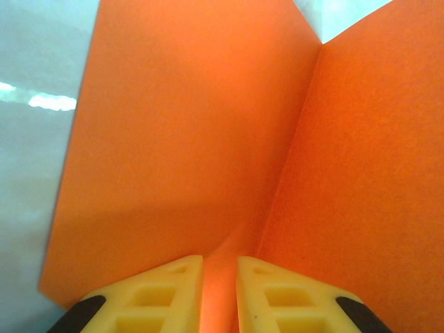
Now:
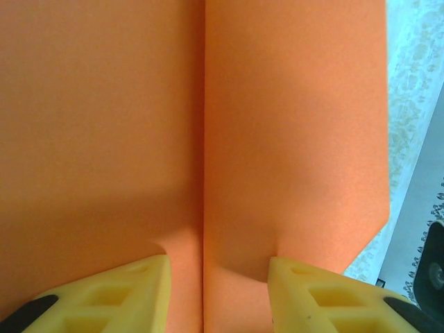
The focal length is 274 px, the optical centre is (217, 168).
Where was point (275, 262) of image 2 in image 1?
on the gripper
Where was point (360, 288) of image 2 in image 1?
on the gripper
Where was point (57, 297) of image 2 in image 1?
on the gripper
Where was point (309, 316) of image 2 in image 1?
on the gripper
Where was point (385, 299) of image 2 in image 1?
on the gripper
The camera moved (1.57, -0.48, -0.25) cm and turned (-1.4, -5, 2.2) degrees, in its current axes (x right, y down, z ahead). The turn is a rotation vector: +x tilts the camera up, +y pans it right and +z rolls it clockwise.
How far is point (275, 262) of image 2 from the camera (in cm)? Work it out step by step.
Same point in image 1: it moves with the camera, so can't triangulate
Depth by eye ≈ 8.5 cm
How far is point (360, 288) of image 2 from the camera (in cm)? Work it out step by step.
Same point in image 1: it moves with the camera, so can't triangulate
Depth by eye ≈ 6.7 cm
